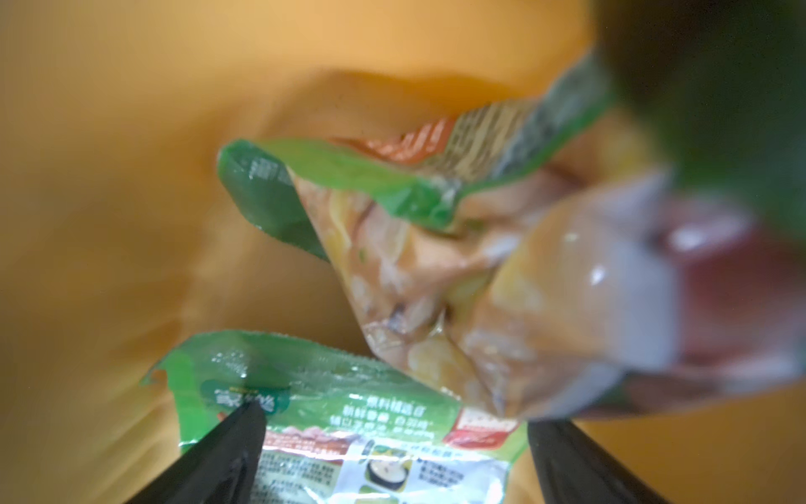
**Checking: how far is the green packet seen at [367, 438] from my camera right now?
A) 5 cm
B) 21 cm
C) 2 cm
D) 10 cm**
D

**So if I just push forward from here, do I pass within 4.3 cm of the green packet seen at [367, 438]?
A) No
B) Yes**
B

